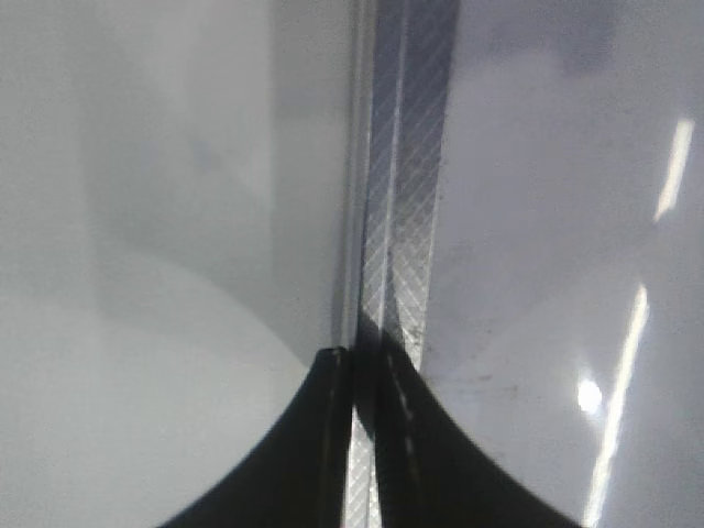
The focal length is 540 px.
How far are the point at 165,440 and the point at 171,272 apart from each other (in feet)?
0.139

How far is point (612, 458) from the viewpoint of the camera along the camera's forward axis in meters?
0.153

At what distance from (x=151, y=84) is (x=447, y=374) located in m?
0.093

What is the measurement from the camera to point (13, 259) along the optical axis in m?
0.104

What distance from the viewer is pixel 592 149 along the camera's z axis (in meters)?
0.122

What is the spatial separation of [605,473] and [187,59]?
152 mm

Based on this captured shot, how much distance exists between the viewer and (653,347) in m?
0.143

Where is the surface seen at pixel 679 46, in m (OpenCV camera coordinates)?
(0.070, -0.043, 0.117)

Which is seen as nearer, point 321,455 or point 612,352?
point 321,455

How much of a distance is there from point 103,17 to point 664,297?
0.140 m

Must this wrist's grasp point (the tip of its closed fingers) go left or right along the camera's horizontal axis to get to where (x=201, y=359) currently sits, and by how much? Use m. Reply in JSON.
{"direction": "left", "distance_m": 0.035}

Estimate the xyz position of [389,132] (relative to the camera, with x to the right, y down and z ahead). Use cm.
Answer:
(0.8, -2.3, 11.1)

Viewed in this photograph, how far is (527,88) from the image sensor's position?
0.114 metres

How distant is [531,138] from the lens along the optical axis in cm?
11.8

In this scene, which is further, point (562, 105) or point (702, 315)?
point (702, 315)

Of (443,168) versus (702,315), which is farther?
(702,315)

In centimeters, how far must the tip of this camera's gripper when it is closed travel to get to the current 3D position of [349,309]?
1.8

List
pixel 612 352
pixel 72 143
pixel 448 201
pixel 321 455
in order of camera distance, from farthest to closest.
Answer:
pixel 612 352, pixel 448 201, pixel 72 143, pixel 321 455

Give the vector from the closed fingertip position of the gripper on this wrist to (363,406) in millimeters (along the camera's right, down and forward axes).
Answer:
(0, 5, 5)

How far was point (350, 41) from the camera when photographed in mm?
103

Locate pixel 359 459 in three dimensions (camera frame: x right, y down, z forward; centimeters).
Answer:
(0.2, 5.1, 12.9)

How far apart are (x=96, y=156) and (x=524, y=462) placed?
0.425 ft

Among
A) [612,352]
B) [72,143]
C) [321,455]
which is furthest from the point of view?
[612,352]

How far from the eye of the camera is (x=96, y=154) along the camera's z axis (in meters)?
0.100

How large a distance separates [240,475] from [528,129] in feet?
0.293

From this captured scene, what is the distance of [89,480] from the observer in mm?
125

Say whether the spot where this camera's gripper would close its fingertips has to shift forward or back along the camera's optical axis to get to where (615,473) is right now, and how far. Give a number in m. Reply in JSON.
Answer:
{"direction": "forward", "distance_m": 0.034}
